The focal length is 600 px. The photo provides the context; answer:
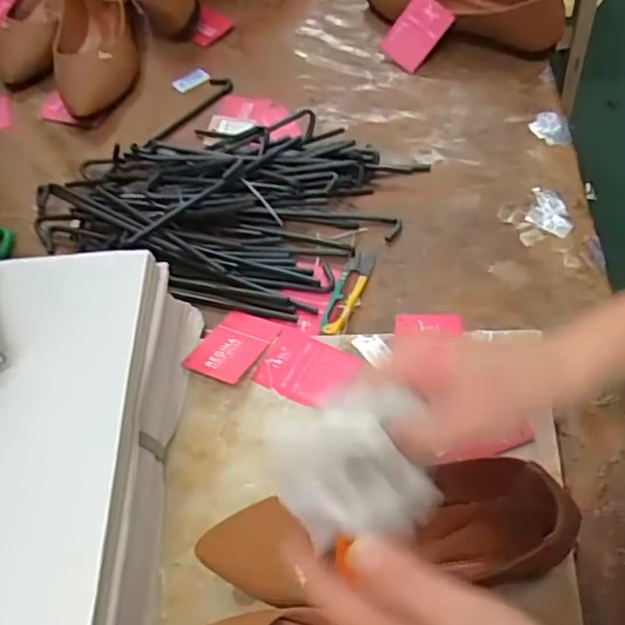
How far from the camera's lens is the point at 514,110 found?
64.9cm

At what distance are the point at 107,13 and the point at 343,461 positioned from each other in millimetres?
709

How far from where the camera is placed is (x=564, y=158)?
0.596 meters

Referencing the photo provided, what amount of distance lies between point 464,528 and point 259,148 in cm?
40.0

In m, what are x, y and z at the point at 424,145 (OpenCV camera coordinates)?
(0.120, -0.167, 0.643)

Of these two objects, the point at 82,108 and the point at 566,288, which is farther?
the point at 82,108

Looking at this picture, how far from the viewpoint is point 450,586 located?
0.231m

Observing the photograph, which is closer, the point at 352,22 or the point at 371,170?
the point at 371,170

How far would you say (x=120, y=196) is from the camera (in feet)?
2.055

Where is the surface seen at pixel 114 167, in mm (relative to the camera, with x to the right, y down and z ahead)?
(-197, -139, 657)

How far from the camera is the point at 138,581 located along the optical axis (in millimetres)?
398

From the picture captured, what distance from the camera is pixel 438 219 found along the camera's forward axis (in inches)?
22.18

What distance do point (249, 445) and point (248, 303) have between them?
0.446 feet

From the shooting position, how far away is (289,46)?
2.491 feet

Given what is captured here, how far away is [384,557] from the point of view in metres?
0.244

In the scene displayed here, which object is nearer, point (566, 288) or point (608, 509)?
point (608, 509)

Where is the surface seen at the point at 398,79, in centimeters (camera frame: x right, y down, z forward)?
(10.0, -25.1, 70.5)

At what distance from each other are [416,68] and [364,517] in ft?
1.905

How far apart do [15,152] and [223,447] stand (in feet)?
1.453

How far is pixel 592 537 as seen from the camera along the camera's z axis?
0.373 metres

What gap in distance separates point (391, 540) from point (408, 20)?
2.041 ft

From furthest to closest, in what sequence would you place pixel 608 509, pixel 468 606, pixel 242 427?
pixel 242 427 > pixel 608 509 > pixel 468 606

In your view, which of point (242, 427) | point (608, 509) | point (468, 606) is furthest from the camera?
point (242, 427)
